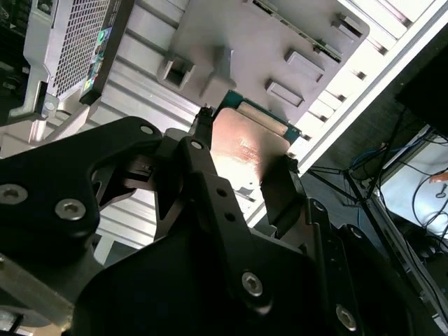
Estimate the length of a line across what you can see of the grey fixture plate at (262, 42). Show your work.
True span ≈ 22.9 cm
Edge pixels: (175, 34), (341, 67)
Apparent span = √((341 - 175)² + (67 - 34)²) = 169 px
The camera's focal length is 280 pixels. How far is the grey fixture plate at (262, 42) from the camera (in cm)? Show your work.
Depth = focal length · true span / apparent span = 280 · 22.9 / 169 = 37.9 cm
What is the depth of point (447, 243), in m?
1.68
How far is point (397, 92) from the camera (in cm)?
124.2
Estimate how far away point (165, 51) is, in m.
0.38
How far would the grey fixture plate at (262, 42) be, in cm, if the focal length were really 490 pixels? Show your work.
Depth = focal length · true span / apparent span = 490 · 22.9 / 169 = 66.4 cm
